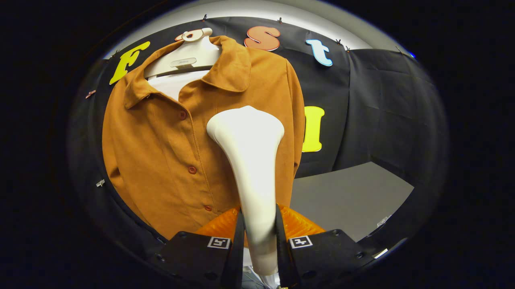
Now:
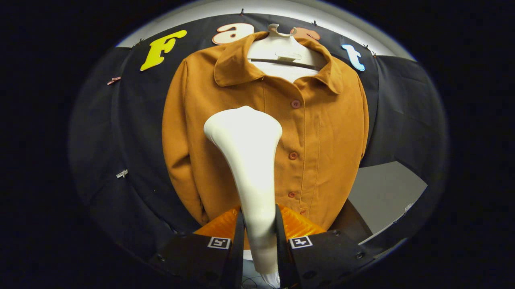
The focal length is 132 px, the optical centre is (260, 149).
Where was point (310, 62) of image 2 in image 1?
[214, 61]
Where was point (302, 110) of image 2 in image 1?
[188, 120]
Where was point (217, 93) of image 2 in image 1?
[127, 115]
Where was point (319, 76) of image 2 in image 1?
[205, 77]
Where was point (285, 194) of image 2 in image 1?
[199, 208]
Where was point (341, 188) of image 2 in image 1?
hidden
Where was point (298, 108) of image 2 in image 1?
[184, 119]
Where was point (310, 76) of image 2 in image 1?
[198, 79]
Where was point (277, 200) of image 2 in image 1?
[195, 214]
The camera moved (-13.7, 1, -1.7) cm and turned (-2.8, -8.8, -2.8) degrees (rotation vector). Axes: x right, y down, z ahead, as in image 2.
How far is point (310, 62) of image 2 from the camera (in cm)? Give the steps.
Match in image 1: (214, 61)
Lens distortion: too large to triangulate
Depth by eye ≈ 17.2 cm
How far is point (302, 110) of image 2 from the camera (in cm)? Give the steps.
Match in image 1: (188, 120)
Lens distortion: too large to triangulate
Depth by eye ≈ 18.7 cm
